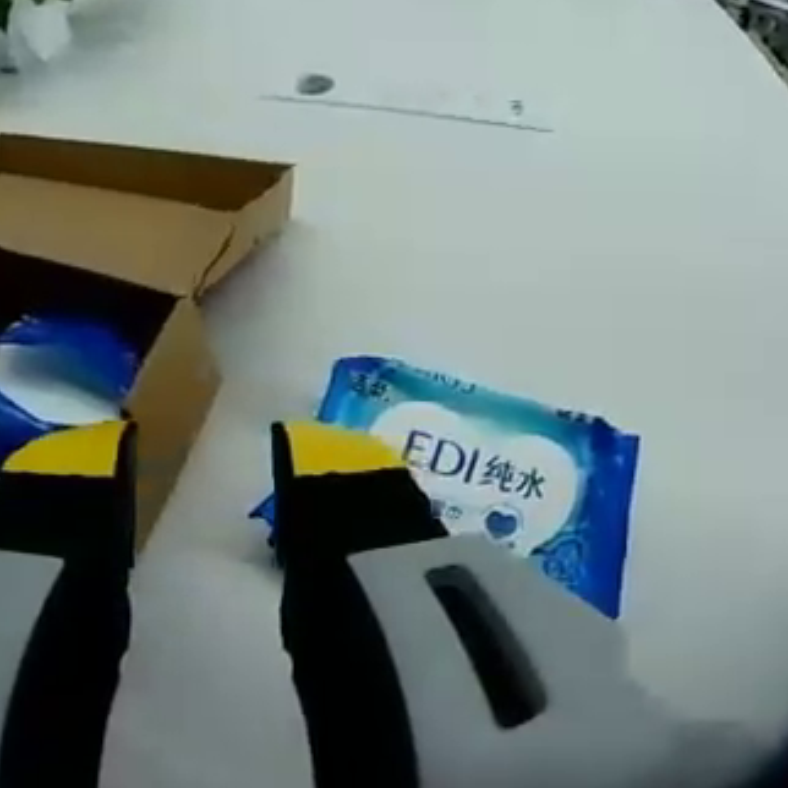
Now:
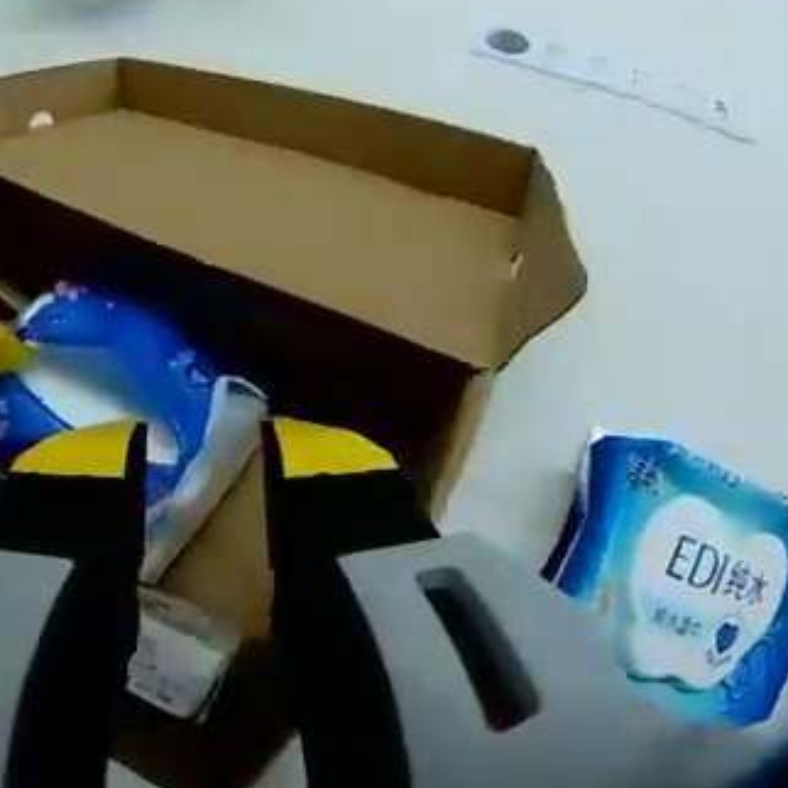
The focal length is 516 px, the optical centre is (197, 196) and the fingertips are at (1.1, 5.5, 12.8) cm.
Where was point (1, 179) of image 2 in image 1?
out of view
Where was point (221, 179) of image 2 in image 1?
[60, 213]
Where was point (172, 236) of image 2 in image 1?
[37, 249]
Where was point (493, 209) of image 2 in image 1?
[229, 209]
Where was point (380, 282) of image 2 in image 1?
[153, 260]
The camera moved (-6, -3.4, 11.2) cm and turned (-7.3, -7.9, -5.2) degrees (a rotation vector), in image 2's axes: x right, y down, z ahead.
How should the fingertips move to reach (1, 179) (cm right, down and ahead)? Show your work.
Match in image 1: out of view, so can't triangulate
Estimated depth ≈ 25.3 cm
Right of the camera ≈ -10.1 cm
Down from the camera ≈ -0.9 cm
From the fingertips = (right, down, depth) - fingertips = (-10.1, -0.9, 25.3) - (1.1, 5.5, 12.8) = (-11.2, -6.4, 12.5) cm
Is that point where the fingertips would close? no
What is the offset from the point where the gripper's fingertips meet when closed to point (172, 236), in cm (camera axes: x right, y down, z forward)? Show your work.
Match in image 1: (37, 249)
Lens distortion: too large to triangulate
Estimated depth ≈ 20.2 cm
Right of the camera = (x - centre x) * depth / focal length = (172 - 197) * 20.2 / 516 = -1.0 cm
Down from the camera = (y - centre y) * depth / focal length = (236 - 196) * 20.2 / 516 = 1.6 cm
From the fingertips = (right, down, depth) - fingertips = (-1.0, 1.6, 20.2) - (1.1, 5.5, 12.8) = (-2.1, -3.9, 7.4) cm
Is that point where the fingertips would close? no
